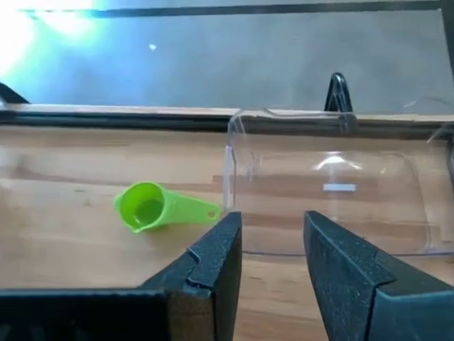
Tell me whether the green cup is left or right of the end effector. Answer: left
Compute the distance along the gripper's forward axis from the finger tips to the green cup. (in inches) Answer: 11.4
